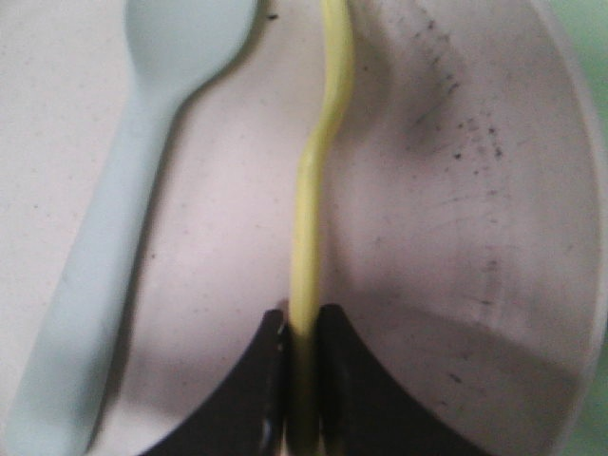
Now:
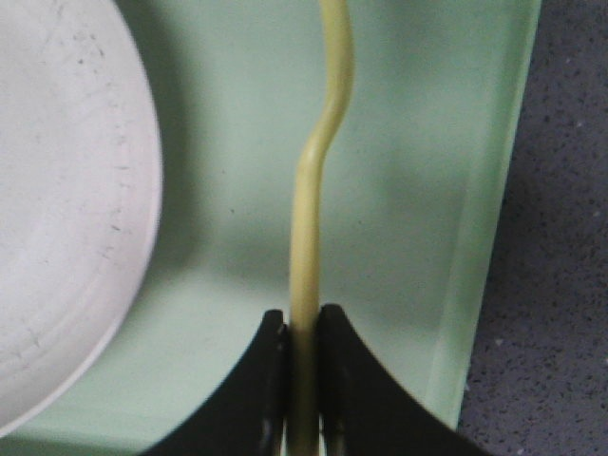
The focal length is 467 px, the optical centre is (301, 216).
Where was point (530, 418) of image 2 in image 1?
out of view
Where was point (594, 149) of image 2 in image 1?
out of view
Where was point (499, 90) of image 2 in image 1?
out of view
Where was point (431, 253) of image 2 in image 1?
out of view
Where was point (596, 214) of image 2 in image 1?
out of view
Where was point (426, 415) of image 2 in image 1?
on the gripper
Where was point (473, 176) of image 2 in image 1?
out of view
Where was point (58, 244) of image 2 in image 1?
hidden
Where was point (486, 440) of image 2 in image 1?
out of view
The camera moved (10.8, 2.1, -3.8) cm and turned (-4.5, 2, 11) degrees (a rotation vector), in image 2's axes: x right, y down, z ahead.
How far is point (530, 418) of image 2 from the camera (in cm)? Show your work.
Match in image 1: out of view, so can't triangulate
Estimated depth ~ 19.5 cm
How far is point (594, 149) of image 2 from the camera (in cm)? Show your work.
Match in image 1: out of view, so can't triangulate
Estimated depth ~ 18.6 cm
